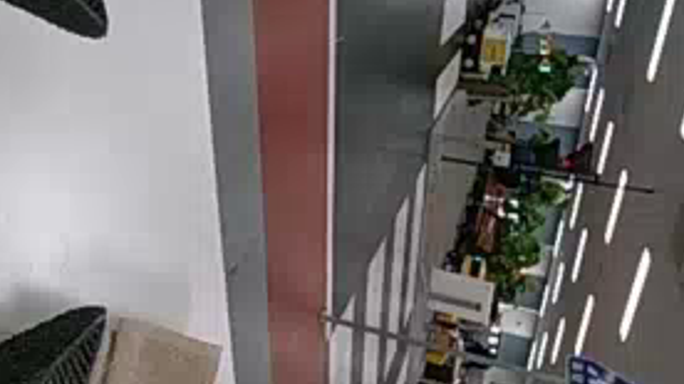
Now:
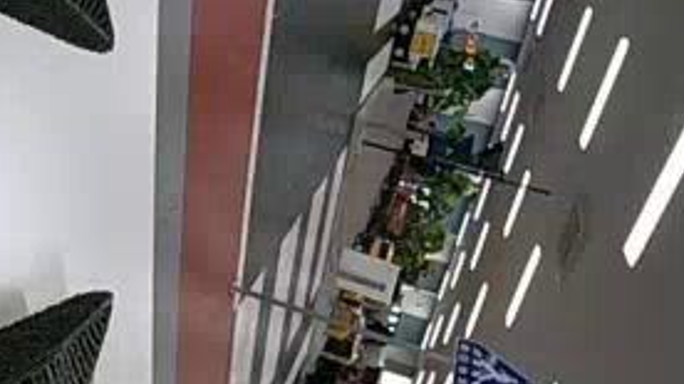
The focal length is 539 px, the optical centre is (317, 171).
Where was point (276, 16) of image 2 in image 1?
[339, 38]
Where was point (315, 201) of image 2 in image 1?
[399, 222]
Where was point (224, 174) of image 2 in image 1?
[302, 202]
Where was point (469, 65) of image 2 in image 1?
[545, 67]
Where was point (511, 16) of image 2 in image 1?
[585, 11]
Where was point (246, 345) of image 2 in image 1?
[342, 376]
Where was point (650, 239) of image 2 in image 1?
out of view
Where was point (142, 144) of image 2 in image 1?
[198, 160]
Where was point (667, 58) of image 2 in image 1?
out of view
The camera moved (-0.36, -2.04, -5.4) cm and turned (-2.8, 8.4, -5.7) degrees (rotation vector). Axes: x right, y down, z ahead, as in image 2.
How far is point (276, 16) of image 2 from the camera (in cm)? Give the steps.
Same point in image 1: (339, 38)
Lens distortion: small
Corrected for the turn = (339, 38) rotated by (2.8, -8.4, 5.7) degrees = (274, 8)
Parallax in y = 8 - 16 = -8 px, too small to triangulate
Depth by eye ~ 311.1 cm
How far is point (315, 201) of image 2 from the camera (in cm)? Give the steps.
Same point in image 1: (399, 222)
Lens distortion: small
Corrected for the turn = (399, 222) rotated by (2.8, -8.4, 5.7) degrees = (315, 199)
Parallax in y = 199 - 201 = -2 px, too small to triangulate
Depth by eye ~ 587.0 cm
